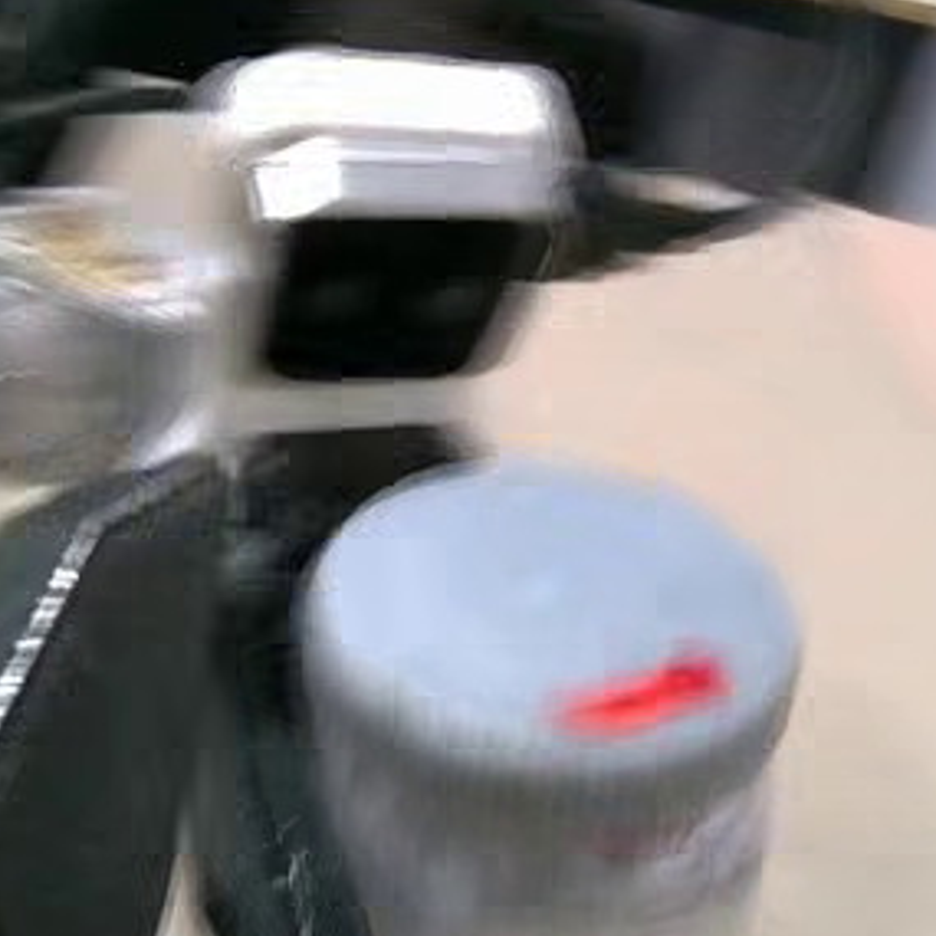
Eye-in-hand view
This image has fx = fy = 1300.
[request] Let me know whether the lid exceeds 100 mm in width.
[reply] no
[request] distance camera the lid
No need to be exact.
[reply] 123 mm
